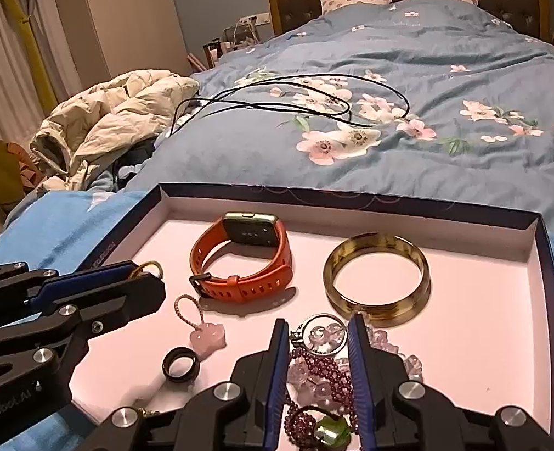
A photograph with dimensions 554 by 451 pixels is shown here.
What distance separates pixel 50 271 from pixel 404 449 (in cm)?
16.3

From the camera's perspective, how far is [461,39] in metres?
0.974

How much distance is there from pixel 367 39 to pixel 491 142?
27.71 inches

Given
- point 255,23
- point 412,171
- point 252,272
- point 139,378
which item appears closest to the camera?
point 139,378

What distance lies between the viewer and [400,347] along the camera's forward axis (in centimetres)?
15.1

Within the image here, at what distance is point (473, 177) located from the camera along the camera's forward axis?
38.5 cm

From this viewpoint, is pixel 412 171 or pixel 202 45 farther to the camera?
pixel 202 45

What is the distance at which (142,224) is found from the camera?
272 mm

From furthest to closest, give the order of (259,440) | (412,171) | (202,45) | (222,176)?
1. (202,45)
2. (222,176)
3. (412,171)
4. (259,440)

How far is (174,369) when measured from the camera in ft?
0.562

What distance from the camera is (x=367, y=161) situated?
18.88 inches

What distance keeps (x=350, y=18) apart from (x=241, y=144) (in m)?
1.431

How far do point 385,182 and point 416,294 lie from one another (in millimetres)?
282

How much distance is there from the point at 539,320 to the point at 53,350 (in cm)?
21.1

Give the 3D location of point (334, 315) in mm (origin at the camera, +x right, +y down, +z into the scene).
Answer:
(31, 48, 176)

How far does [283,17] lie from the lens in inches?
77.97

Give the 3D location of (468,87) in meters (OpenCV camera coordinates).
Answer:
(0.476, -0.363, 0.707)

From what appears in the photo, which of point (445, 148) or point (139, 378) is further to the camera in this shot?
point (445, 148)

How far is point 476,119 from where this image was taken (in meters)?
0.564

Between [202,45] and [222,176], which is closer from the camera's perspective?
[222,176]

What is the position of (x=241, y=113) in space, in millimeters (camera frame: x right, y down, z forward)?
(-66, -195, 566)

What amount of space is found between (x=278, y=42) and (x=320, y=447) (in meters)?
1.786

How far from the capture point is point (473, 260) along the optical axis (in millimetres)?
180
